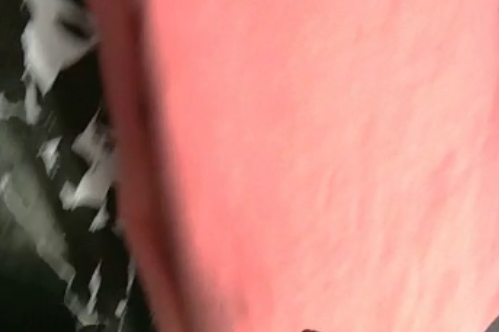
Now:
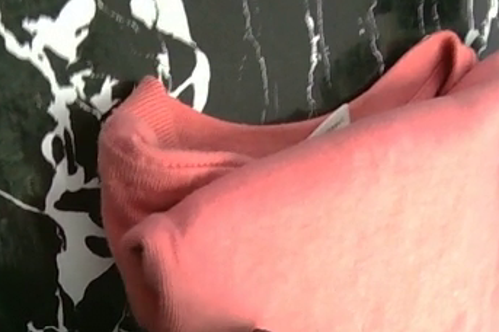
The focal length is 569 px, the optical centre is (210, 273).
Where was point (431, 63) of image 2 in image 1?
out of view
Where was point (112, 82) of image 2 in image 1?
out of view
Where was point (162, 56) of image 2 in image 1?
out of view
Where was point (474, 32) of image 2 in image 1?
out of view
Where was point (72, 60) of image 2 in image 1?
out of view
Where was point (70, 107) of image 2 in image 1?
out of view
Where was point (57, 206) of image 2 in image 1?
out of view
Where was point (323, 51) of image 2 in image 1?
out of view
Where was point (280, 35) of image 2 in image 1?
out of view
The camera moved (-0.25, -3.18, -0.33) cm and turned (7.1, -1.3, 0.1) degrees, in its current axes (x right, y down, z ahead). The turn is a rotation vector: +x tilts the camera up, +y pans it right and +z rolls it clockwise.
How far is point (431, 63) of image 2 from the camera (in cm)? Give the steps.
Match in image 1: out of view, so can't triangulate
Depth by eye ≈ 22.9 cm
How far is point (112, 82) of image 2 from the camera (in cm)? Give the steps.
Match in image 1: out of view, so can't triangulate
Depth by eye ≈ 13.5 cm
